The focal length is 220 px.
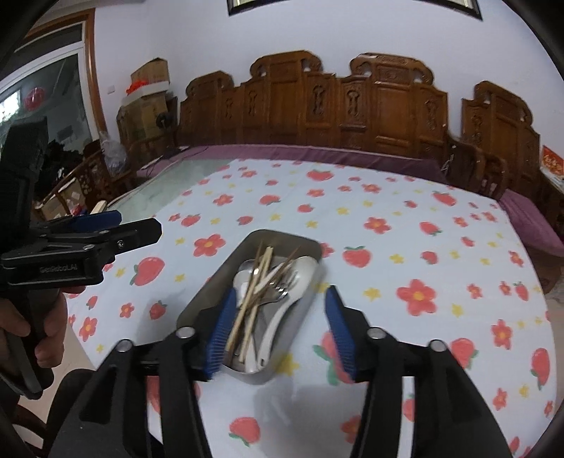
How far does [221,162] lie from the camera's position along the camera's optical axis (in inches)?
32.83

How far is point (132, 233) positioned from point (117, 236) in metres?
0.01

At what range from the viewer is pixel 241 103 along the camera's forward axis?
1.37 metres

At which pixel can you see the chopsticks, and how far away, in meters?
(254, 285), 0.295 meters

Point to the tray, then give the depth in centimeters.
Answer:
[286,235], 33.3 centimeters

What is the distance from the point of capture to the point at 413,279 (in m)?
0.30

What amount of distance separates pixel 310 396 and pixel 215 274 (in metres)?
0.19

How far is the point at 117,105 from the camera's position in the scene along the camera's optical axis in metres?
1.35

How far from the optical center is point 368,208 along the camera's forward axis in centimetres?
46.6

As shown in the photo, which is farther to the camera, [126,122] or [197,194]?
[126,122]

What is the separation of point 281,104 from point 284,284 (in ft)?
4.42

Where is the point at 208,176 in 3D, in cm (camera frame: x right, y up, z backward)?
(-25.6, 21.5, -71.7)

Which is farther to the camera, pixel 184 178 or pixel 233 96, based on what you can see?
pixel 233 96

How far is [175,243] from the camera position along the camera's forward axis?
1.406 ft

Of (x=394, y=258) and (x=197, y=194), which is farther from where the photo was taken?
(x=197, y=194)

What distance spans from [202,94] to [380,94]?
138.1 centimetres

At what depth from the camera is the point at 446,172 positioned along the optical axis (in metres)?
0.84

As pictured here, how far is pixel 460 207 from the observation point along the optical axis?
438mm

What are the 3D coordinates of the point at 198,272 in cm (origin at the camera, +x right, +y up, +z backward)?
(-14.4, -6.1, -35.7)
